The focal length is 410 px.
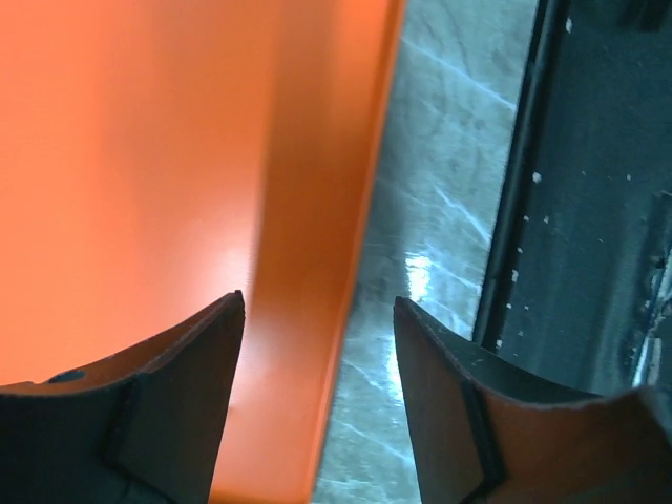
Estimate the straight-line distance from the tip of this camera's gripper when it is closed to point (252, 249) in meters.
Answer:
0.043

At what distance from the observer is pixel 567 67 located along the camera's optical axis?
158 millimetres

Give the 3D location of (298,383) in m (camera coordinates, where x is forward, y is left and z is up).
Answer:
(0.185, 0.016, -0.058)

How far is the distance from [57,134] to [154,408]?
0.459 ft

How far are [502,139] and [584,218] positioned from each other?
0.048 metres

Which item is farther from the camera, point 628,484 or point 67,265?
point 67,265

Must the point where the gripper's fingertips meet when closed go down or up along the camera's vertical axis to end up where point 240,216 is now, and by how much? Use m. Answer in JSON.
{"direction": "up", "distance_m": 0.033}

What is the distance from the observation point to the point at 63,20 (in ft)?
0.517

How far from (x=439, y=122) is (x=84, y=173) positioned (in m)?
0.147

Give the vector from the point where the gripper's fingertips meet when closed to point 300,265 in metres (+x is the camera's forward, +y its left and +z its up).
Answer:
(0.026, 0.008, 0.013)

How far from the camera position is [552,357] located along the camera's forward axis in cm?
18.1

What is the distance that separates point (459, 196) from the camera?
0.555 feet

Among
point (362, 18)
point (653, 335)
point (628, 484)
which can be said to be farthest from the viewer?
point (653, 335)

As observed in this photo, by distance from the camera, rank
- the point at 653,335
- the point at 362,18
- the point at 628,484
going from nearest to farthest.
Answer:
the point at 628,484, the point at 362,18, the point at 653,335

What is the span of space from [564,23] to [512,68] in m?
0.025

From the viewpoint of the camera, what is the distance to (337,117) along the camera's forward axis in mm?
163

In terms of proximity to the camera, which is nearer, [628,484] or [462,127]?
[628,484]

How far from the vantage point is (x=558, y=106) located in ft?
0.529

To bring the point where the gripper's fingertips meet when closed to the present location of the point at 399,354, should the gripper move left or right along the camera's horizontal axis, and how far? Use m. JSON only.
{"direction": "right", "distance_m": 0.028}

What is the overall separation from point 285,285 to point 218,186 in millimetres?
49

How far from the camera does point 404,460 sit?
0.192 metres

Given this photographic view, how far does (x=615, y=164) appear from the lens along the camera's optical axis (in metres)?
0.164

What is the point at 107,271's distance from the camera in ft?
0.578

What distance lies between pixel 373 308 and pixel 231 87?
0.352ft

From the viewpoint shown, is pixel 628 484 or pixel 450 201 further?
pixel 450 201

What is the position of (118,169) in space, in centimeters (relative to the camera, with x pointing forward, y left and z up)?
(16.8, 8.9, 3.5)

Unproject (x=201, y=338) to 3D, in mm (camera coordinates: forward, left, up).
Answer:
(106, 35, -22)
